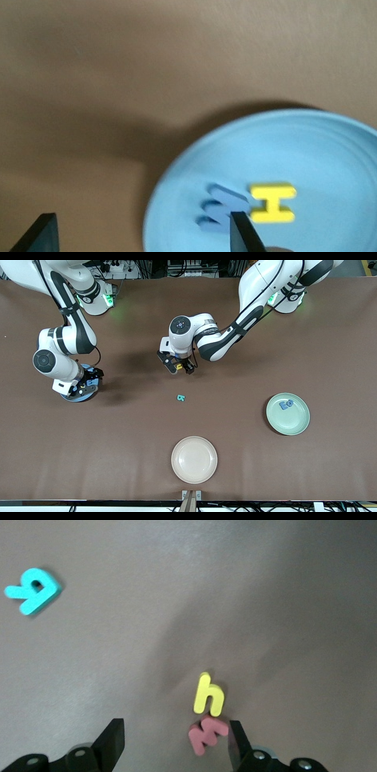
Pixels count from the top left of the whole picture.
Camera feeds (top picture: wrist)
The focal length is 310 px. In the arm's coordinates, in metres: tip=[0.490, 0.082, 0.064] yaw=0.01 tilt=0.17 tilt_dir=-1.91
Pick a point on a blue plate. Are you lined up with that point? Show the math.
Blue plate: at (355, 168)
Where the gripper would land: (154, 161)
Gap right in the image: about 0.143 m
Gap up in the image: about -0.003 m
Image right, in the arm's axes = (cos(yaw), sin(yaw)) = (cos(0.01), sin(0.01)) = (1.000, 0.010)
Image up, in the arm's axes = (-sin(yaw), cos(yaw)) = (-0.010, 1.000)
Move = gap right * image right + gap up * image up = 0.143 * (1.000, 0.010) + (-0.003) * (-0.010, 1.000) = (0.143, -0.002) m
Target = tip + move = (0.490, 0.082) + (0.143, -0.002) = (0.633, 0.080) m
Distance to move = sqrt(0.143^2 + (-0.002)^2) = 0.143 m
Lined up (within 0.02 m)? 0.143 >= 0.02, so no
